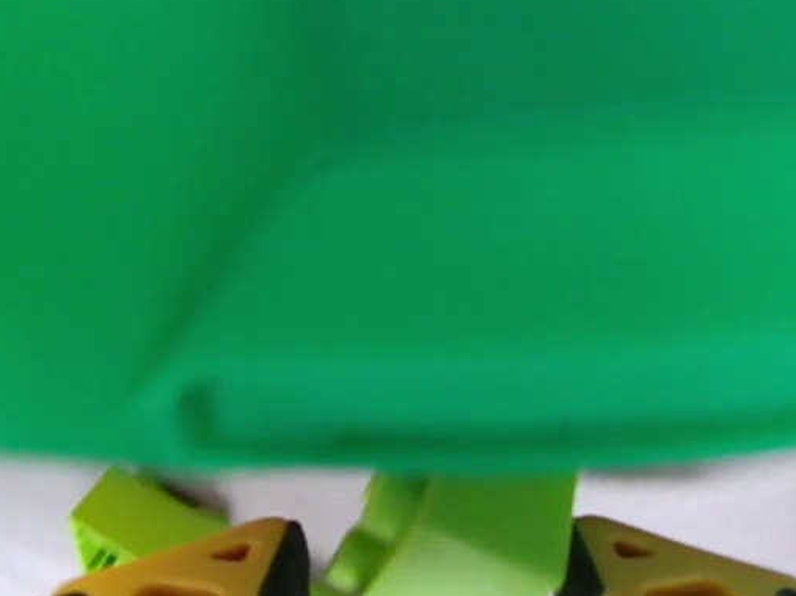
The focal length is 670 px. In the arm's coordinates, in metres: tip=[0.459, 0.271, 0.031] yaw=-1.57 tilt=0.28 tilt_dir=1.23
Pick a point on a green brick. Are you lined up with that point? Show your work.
Green brick: pixel (468, 560)
Spot straight below the gripper: (456, 550)
Error right in the image ≈ 0.006 m
Error up in the image ≈ 0.019 m
Image right, in the arm's axes = (cos(yaw), sin(yaw)) = (cos(-1.57), sin(-1.57)) = (0.001, -1.000)
Image up, in the arm's axes = (-sin(yaw), cos(yaw)) = (1.000, 0.001)
Move = error right × image right + error up × image up = 0.006 × (0.001, -1.000) + 0.019 × (1.000, 0.001) = (0.019, -0.006) m
New position = tip + move = (0.459, 0.271) + (0.019, -0.006) = (0.478, 0.265) m
Length of the move = √(0.019² + (-0.006)²) = 0.01992 m
Lined up (within 0.02 m)? 0.01992 < 0.02, so yes
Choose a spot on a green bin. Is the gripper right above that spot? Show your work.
Green bin: pixel (446, 52)
Spot straight below the gripper: (456, 550)
Error right in the image ≈ -0.003 m
Error up in the image ≈ 0.069 m
Image right, in the arm's axes = (cos(yaw), sin(yaw)) = (cos(-1.57), sin(-1.57)) = (0.001, -1.000)
Image up, in the arm's axes = (-sin(yaw), cos(yaw)) = (1.000, 0.001)
Move = error right × image right + error up × image up = -0.003 × (0.001, -1.000) + 0.069 × (1.000, 0.001) = (0.069, 0.003) m
New position = tip + move = (0.459, 0.271) + (0.069, 0.003) = (0.528, 0.274) m
Length of the move = √(0.069² + 0.003²) = 0.069 m
Lined up (within 0.02 m)? 0.069 ≥ 0.02, so no
